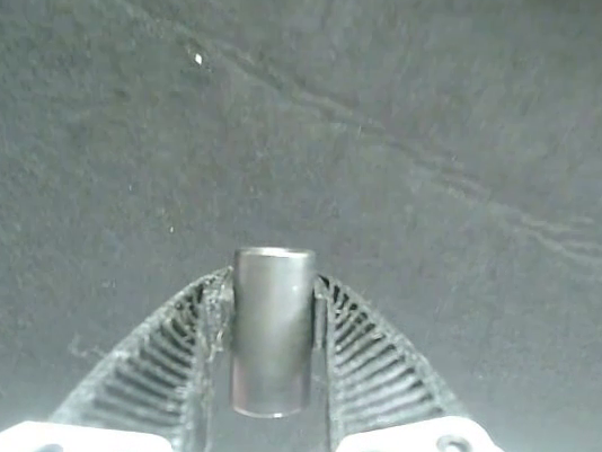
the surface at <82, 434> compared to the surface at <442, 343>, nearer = The surface at <82, 434>
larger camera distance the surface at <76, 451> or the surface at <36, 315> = The surface at <36, 315>
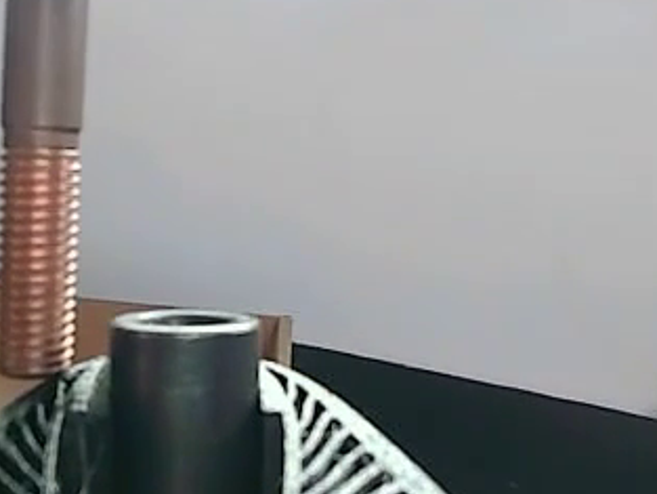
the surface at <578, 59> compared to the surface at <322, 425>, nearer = The surface at <322, 425>
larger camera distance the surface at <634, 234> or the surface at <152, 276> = The surface at <152, 276>
